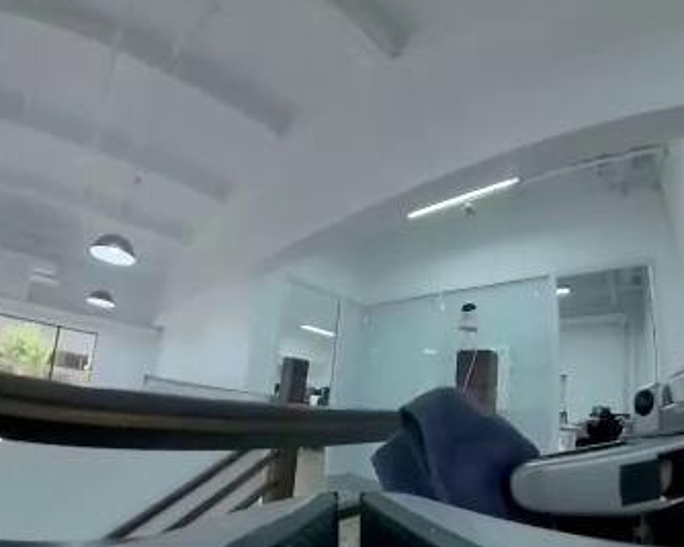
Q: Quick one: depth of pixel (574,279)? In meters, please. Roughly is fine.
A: 3.45 meters.
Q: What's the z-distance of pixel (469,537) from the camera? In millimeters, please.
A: 55 millimeters.
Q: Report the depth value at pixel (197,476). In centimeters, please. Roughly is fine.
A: 173 centimeters.
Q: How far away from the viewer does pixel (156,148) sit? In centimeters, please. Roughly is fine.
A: 421 centimeters.
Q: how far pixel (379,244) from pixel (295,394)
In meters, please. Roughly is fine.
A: 3.58 meters.
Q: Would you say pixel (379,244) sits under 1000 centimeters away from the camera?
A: Yep.
